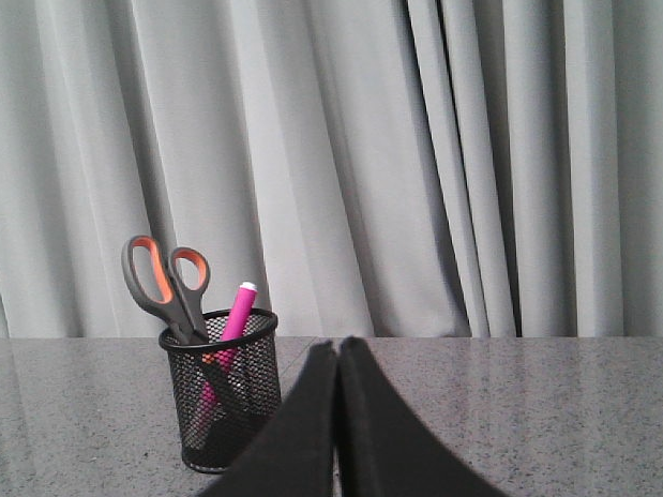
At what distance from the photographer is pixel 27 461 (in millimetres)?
433

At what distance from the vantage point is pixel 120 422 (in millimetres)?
484

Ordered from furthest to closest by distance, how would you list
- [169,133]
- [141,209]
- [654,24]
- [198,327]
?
[141,209] > [169,133] > [654,24] > [198,327]

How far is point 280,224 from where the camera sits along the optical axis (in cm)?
65.0

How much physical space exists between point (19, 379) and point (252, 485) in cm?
67.1

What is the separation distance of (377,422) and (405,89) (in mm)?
552

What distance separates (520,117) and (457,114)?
0.216 feet

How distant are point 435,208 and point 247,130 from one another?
248 mm

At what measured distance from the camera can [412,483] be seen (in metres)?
0.06

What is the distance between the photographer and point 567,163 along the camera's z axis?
0.58 metres

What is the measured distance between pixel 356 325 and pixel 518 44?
368mm

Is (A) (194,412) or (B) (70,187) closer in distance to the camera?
(A) (194,412)

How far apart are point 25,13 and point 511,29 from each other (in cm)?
64.6

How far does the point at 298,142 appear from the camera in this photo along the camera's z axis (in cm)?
61.5

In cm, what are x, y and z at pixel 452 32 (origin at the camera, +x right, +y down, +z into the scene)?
(13.0, -23.2, 56.0)

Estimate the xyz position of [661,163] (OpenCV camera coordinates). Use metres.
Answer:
(0.348, -0.090, 0.550)

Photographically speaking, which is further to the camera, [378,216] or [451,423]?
[378,216]

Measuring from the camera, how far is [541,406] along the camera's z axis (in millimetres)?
429

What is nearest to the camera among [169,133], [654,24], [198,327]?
[198,327]

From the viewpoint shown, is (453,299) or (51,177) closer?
(453,299)

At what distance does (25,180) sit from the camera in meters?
0.75

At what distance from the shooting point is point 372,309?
66.5 centimetres

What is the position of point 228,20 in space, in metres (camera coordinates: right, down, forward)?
(-0.124, -0.275, 0.636)
